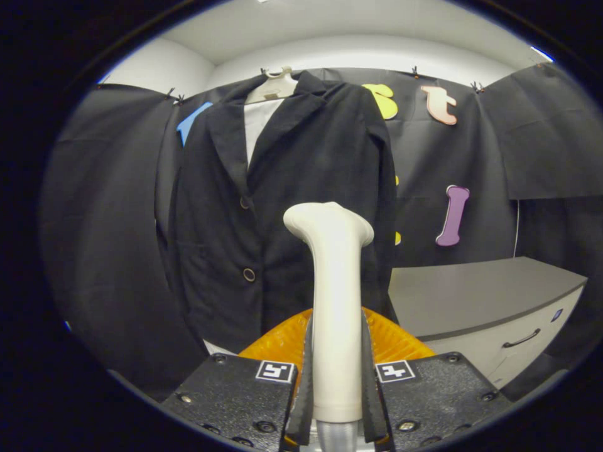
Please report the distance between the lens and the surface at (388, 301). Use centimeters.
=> ~30.4 centimeters
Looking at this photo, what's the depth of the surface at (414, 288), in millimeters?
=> ~331 millimeters
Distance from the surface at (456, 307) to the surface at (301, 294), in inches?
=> ~9.9 inches
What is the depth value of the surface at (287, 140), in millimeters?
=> ~294 millimeters
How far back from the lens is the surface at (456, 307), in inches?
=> ~8.9 inches
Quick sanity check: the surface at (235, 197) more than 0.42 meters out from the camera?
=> no
